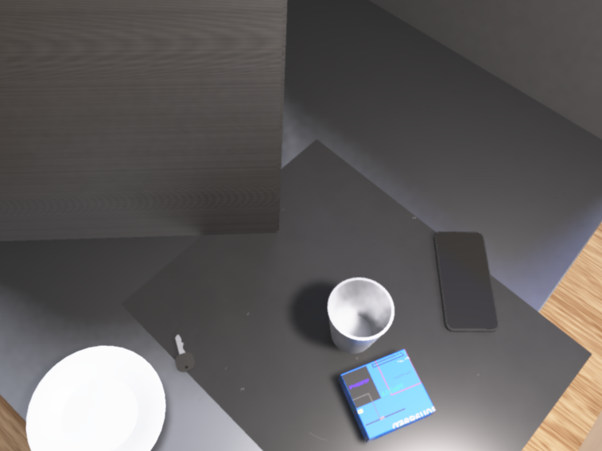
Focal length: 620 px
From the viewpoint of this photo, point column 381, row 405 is 74.4cm away.
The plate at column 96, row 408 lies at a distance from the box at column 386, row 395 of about 34.8cm.
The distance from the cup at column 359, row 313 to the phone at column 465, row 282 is 15.4cm.
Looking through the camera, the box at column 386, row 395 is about 75.0cm away.
